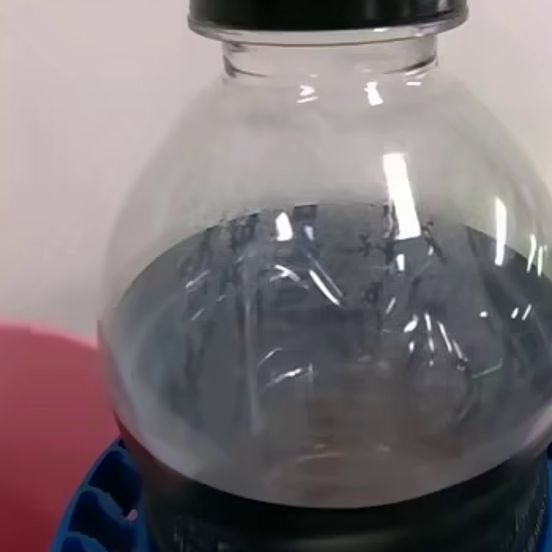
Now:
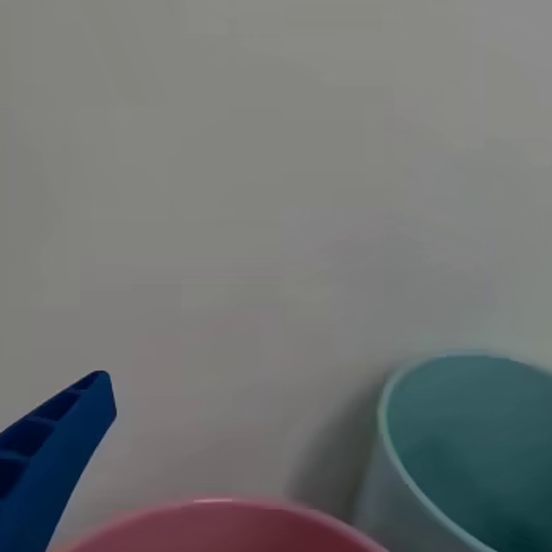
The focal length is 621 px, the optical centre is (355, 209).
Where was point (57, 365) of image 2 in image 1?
out of view
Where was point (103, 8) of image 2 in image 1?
out of view
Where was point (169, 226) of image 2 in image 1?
out of view
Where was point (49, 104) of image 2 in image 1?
out of view
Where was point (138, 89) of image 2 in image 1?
out of view
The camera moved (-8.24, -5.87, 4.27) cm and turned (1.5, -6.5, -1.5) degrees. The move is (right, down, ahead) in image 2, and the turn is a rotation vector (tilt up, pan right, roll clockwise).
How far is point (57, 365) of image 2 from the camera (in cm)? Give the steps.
In image 1: out of view, so can't triangulate
Estimated depth ≈ 30.8 cm
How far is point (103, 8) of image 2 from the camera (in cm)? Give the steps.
In image 1: out of view, so can't triangulate
Estimated depth ≈ 25.8 cm
